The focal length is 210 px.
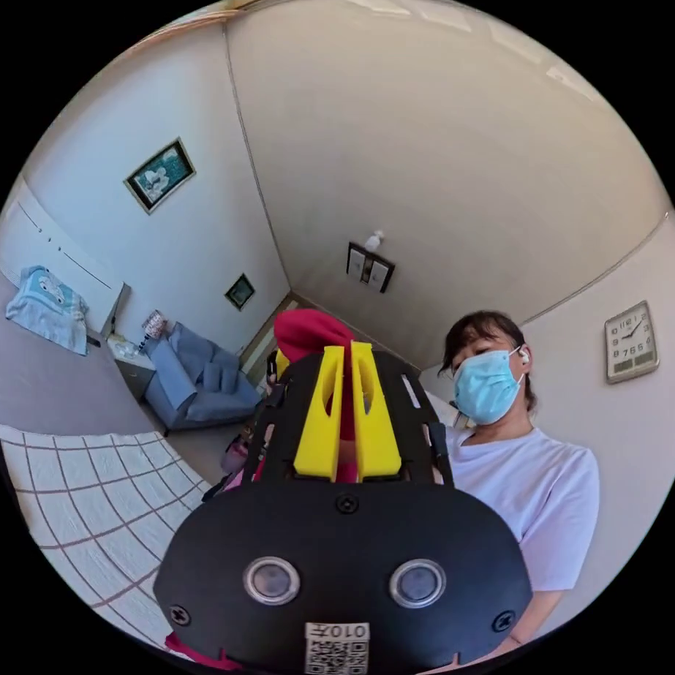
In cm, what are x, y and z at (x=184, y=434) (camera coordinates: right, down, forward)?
(-233.2, 145.3, 239.1)

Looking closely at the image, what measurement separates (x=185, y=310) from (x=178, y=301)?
0.236m

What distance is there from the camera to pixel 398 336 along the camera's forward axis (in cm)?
474.3

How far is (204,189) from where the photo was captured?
2082 millimetres

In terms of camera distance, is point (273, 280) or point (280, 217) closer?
point (280, 217)

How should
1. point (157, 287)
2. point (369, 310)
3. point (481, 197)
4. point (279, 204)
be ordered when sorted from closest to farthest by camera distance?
1. point (481, 197)
2. point (157, 287)
3. point (279, 204)
4. point (369, 310)

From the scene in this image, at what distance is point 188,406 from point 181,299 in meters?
1.722

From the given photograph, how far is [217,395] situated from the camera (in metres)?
3.465

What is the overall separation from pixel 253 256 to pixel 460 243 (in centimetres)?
373.7

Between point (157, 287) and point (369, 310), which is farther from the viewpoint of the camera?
point (369, 310)

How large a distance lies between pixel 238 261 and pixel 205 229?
1.055 meters

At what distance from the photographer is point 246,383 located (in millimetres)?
4765

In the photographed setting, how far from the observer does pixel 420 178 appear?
1.636 meters

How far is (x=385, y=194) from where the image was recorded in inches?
79.91

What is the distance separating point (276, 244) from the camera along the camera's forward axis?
432.3 centimetres

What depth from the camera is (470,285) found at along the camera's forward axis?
2.380m

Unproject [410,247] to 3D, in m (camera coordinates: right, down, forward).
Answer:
(0.976, -1.209, 2.512)

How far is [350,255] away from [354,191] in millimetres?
1172

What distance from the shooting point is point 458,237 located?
6.380 ft

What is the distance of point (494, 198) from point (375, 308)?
10.347ft

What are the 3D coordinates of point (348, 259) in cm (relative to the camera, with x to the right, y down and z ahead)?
(19.0, -135.2, 344.9)

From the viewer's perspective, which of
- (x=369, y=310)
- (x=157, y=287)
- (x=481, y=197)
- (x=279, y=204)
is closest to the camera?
(x=481, y=197)

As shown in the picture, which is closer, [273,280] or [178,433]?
[178,433]
